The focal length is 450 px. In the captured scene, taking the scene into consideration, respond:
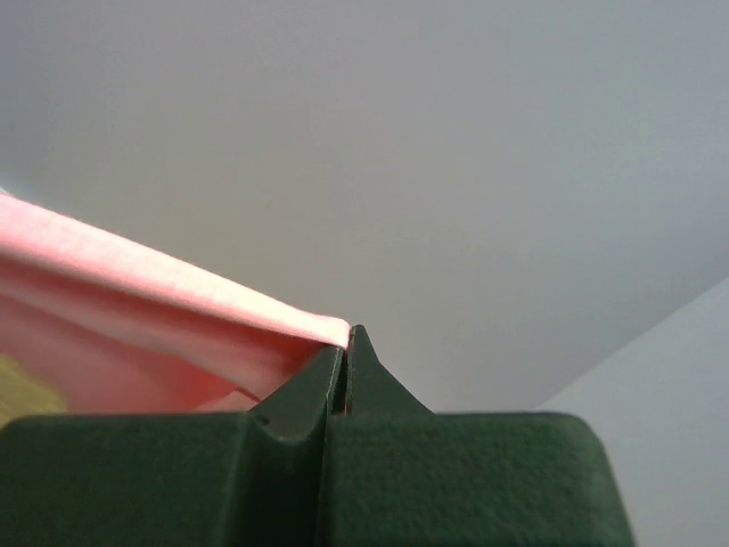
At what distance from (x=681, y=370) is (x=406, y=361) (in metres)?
0.385

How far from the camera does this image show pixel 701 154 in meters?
0.518

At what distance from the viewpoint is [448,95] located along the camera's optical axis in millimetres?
563

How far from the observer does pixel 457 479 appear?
3.0 cm

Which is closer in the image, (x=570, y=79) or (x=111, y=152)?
(x=570, y=79)

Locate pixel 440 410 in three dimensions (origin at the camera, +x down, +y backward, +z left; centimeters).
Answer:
(23.5, -77.9, -12.7)

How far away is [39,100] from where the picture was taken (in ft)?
2.357

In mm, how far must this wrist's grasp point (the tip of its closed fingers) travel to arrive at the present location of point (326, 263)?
566

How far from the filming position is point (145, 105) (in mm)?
674

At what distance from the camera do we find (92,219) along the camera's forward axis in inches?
31.37

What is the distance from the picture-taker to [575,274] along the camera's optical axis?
0.615m

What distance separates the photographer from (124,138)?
27.85 inches

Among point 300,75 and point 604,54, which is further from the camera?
point 300,75

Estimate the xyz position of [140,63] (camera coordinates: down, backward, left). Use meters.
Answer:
(-0.311, -0.646, 0.332)

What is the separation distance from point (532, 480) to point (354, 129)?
61.9 centimetres

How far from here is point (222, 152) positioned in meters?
0.674

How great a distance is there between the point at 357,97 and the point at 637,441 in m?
0.554

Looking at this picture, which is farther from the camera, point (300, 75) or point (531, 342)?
point (531, 342)

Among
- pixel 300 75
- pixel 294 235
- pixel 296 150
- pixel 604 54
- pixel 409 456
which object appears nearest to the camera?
pixel 409 456

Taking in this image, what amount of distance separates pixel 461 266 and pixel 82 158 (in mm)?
651

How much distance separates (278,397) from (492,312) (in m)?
0.620

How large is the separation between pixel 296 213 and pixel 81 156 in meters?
0.392

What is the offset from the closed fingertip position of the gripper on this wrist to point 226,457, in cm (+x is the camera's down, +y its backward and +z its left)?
(-0.6, 11.5, 0.5)

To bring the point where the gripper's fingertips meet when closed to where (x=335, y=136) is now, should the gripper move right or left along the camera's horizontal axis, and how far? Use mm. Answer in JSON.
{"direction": "left", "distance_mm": 39}

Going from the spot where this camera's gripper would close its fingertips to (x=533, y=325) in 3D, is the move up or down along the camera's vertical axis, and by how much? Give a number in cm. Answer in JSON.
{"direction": "down", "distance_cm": 5.4}

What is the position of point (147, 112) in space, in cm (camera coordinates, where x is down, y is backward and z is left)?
(-25.0, -67.7, 33.7)

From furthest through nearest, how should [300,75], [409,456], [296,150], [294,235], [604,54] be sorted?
[294,235] > [296,150] > [300,75] > [604,54] > [409,456]
